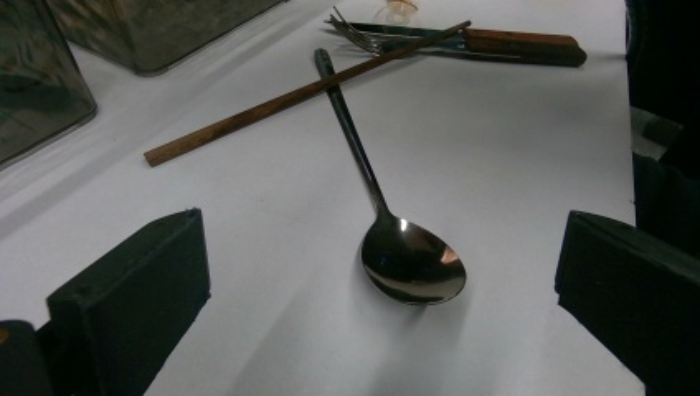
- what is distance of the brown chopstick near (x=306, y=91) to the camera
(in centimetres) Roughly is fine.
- 20 cm
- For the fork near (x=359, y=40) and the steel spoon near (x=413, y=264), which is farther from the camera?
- The fork
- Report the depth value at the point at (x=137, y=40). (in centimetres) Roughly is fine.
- 18 cm
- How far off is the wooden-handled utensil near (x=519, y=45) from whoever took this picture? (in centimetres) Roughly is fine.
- 26 cm
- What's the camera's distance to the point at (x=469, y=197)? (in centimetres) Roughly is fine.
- 17 cm
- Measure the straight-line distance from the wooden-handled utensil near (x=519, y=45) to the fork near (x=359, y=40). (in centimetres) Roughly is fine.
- 12 cm
